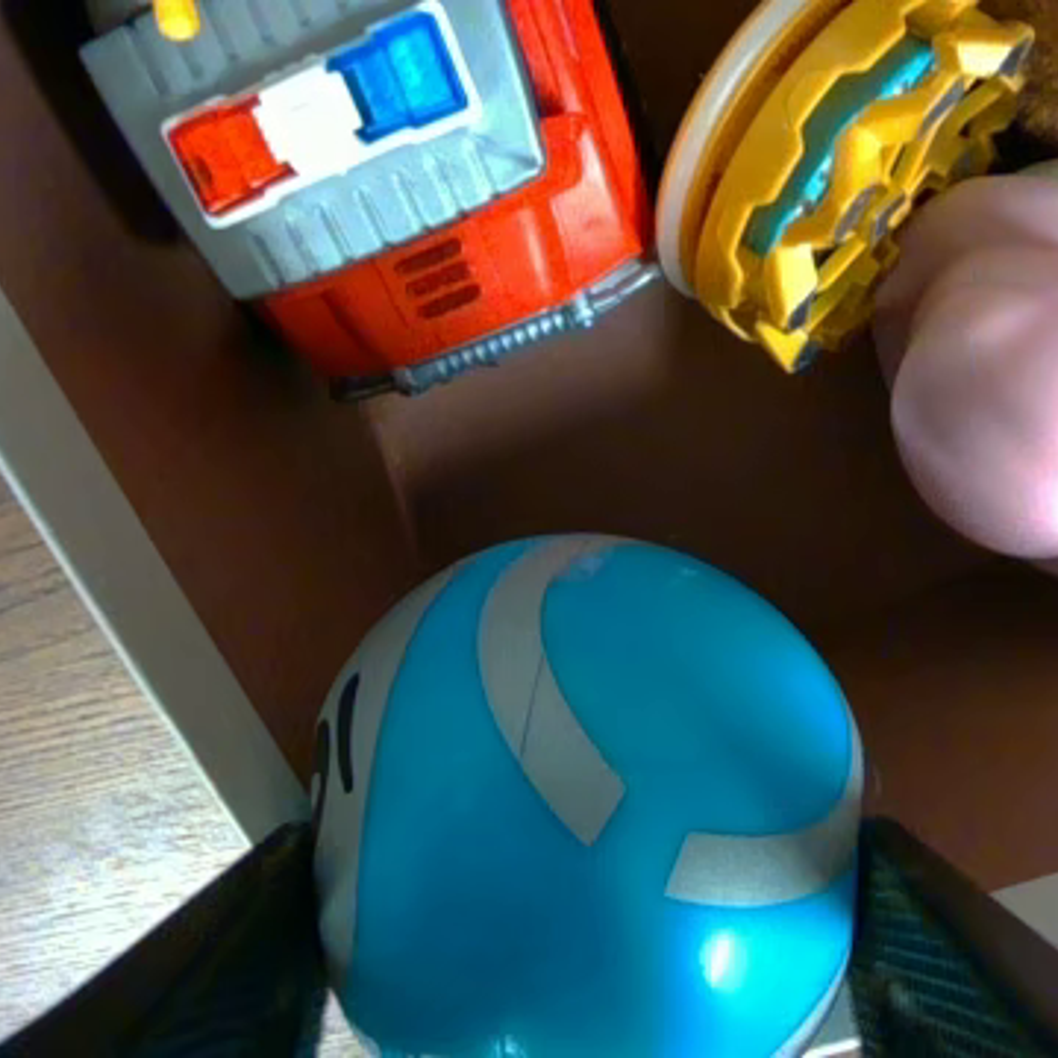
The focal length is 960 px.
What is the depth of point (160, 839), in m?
0.211
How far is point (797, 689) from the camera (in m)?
0.089
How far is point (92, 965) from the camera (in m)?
0.224
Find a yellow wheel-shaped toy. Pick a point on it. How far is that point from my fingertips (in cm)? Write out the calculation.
Where the fingertips would meet: pixel (587, 869), depth ≈ 9.5 cm
Yellow wheel-shaped toy: pixel (859, 92), depth ≈ 11.1 cm
Ahead = object depth − fingertip depth = 11.1 − 9.5 = 1.6 cm
Right of the fingertips ≈ 3.2 cm
Down from the fingertips ≈ -8.5 cm
Distance = √(ahead² + right² + down²) = √(1.6² + 3.2² + (-8.5)²) = 9.2 cm
